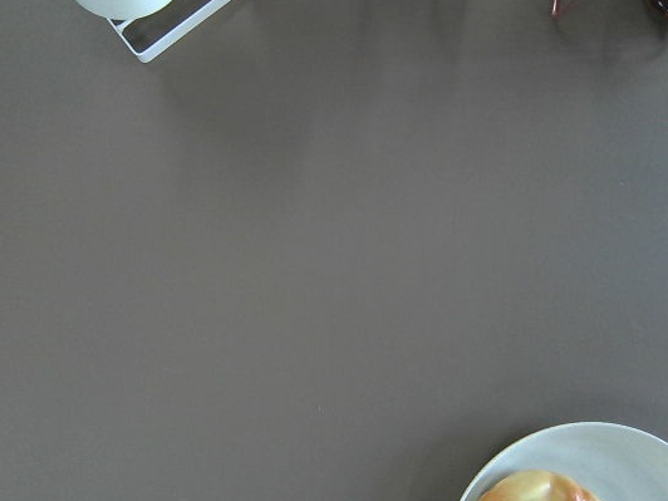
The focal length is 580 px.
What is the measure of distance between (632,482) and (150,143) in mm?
407

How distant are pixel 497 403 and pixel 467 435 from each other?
0.030 metres

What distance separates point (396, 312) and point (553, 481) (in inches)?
5.88

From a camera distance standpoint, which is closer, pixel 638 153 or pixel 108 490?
pixel 108 490

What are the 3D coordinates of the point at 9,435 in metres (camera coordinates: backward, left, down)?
(-0.395, 0.222, 0.126)

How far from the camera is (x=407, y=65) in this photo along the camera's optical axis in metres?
0.419

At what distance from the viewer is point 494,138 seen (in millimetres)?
417

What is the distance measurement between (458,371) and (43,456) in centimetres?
29.1

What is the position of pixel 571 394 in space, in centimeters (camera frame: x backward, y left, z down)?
(-40.7, -16.6, 10.1)

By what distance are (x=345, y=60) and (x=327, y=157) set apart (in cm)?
7.1

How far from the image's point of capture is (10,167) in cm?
40.6

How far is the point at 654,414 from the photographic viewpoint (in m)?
0.408

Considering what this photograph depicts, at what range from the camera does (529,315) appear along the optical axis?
41.0 cm

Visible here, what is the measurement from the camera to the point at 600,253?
41.4cm

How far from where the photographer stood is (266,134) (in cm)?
41.3

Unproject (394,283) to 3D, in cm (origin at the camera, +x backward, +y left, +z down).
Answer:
(-40.9, -4.3, 2.3)

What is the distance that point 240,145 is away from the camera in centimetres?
41.2

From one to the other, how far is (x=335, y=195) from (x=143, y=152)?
138 mm

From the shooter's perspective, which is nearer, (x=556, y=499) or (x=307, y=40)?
(x=556, y=499)

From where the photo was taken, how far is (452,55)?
16.54 inches
